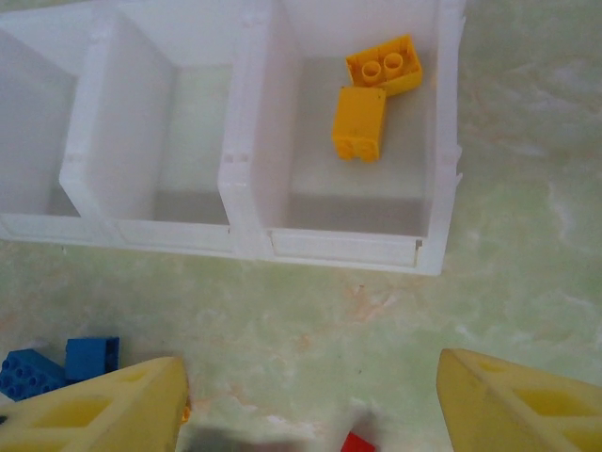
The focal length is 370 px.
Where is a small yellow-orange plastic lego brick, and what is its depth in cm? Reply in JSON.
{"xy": [358, 126], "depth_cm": 24.6}
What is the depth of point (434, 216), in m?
0.195
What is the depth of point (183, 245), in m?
0.263
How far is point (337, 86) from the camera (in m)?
0.289
